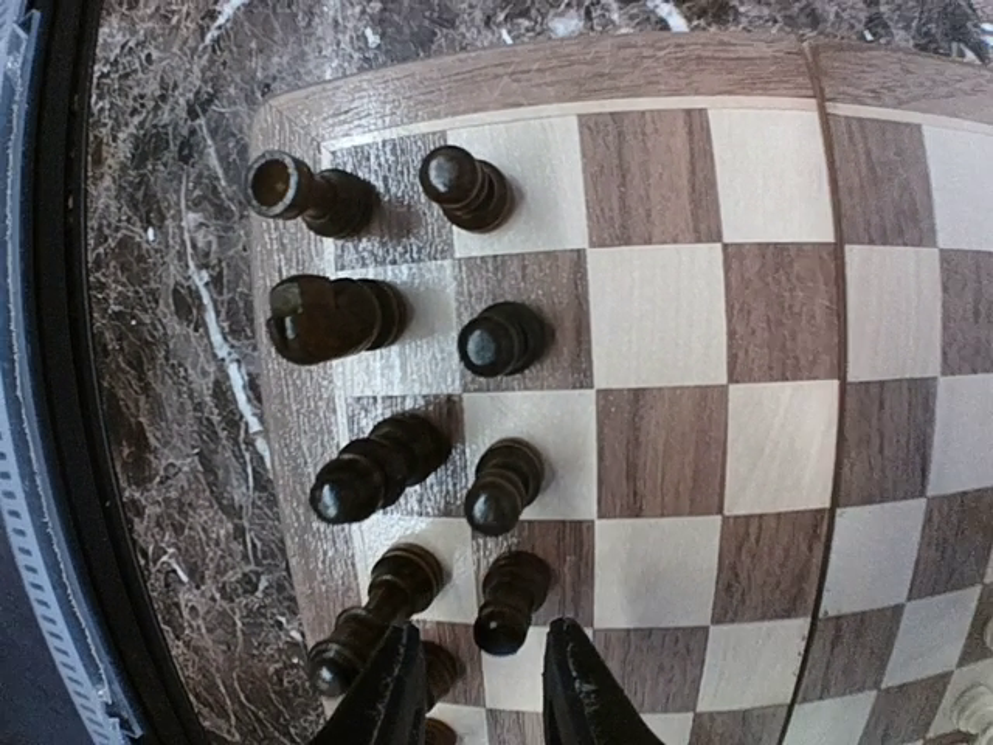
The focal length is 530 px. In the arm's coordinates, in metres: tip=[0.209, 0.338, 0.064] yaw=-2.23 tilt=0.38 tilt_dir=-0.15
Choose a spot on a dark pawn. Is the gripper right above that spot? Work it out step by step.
Dark pawn: pixel (474, 194)
Spot straight below the gripper: (490, 627)
Gap right in the image ≈ -0.003 m
Gap up in the image ≈ 0.084 m
Image right, in the arm's axes = (cos(yaw), sin(yaw)) = (cos(-2.23), sin(-2.23)) = (-0.612, -0.790)
Image up, in the arm's axes = (-sin(yaw), cos(yaw)) = (0.790, -0.612)
Move = gap right × image right + gap up × image up = -0.003 × (-0.612, -0.790) + 0.084 × (0.790, -0.612) = (0.068, -0.049) m
New position = tip + move = (0.209, 0.338) + (0.068, -0.049) = (0.277, 0.289) m
Distance to move = √(0.068² + (-0.049)²) = 0.084 m
Lined up (within 0.02 m)? 0.084 ≥ 0.02, so no
